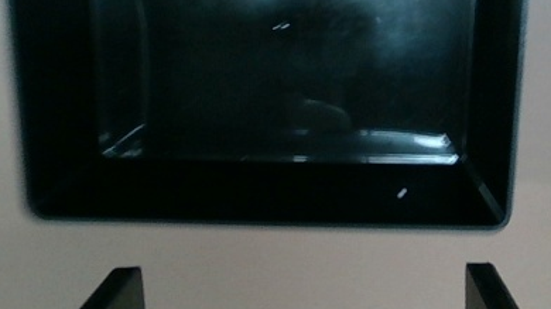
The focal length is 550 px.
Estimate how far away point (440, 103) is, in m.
0.445
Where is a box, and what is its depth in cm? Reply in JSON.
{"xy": [57, 31], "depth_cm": 39.6}
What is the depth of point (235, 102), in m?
0.449
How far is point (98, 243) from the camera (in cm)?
47.6
